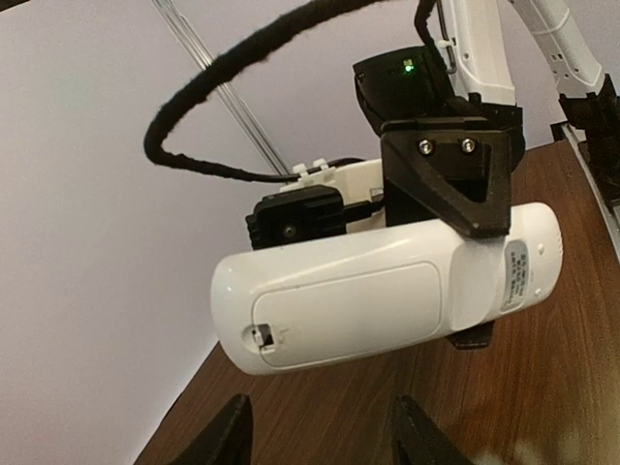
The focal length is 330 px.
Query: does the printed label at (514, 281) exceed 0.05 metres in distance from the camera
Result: Yes
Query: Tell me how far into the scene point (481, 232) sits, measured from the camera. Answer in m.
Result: That's 0.10 metres.
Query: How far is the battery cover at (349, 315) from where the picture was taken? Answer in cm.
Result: It's roughly 10 centimetres from the lens.
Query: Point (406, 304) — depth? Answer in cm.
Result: 10 centimetres or so.
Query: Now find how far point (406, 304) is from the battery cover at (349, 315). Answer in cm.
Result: About 2 centimetres.
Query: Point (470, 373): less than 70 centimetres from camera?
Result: Yes
